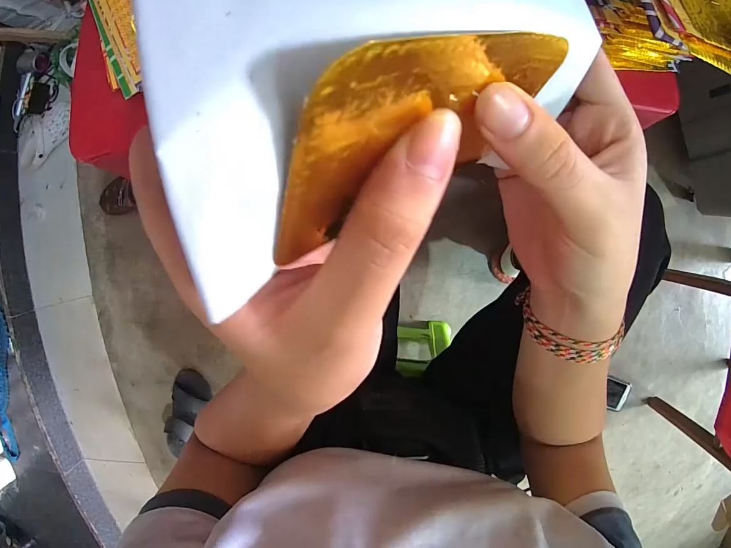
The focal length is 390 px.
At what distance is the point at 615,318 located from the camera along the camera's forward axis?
6.25 inches

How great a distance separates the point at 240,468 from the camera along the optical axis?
0.24 meters

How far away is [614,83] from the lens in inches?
4.13

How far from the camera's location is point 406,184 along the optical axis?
83 mm

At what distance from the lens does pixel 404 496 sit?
0.695 feet

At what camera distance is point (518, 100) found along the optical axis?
0.09 meters

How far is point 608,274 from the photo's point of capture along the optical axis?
0.403ft

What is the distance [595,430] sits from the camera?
259mm
